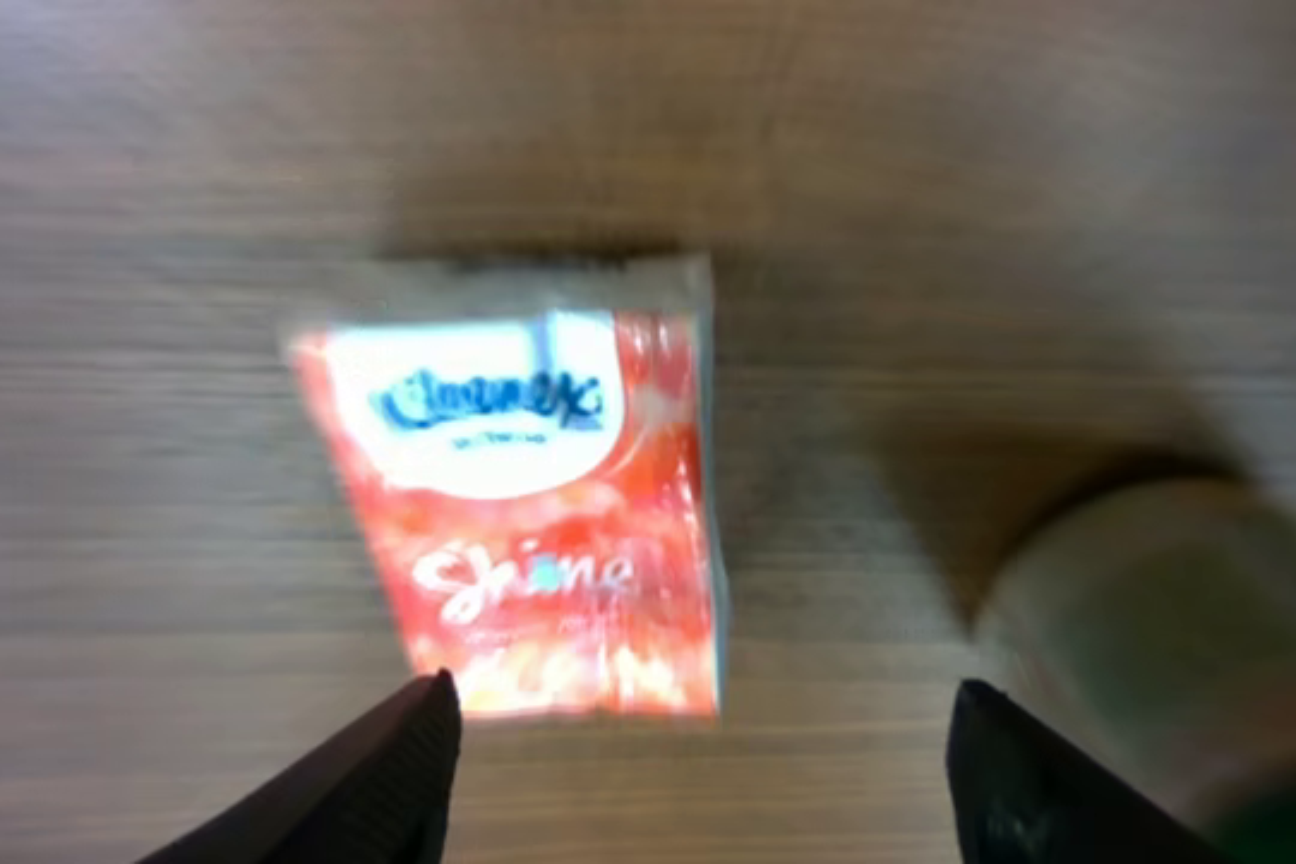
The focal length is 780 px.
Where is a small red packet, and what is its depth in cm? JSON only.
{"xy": [510, 421], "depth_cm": 10.3}
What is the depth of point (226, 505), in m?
0.14
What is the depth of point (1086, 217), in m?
0.12
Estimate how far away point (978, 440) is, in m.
0.14
